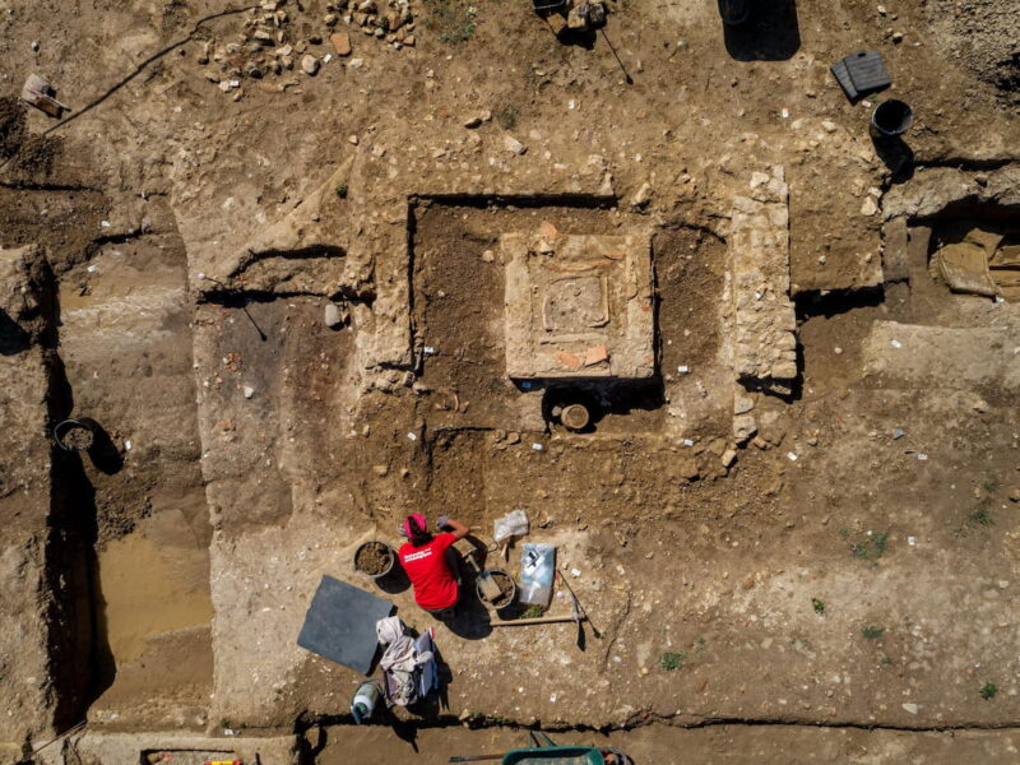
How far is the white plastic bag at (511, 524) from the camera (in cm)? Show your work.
Endpoints: (492, 531), (529, 521)
True size ≈ 33.4 cm
Size in the image = sqrt((529 - 492)^2 + (531 - 521)^2) = 38 px
Focal length ≈ 610 px
Distance = focal length * true size / size in the image = 610 * 33.4 / 38 = 536.2 cm
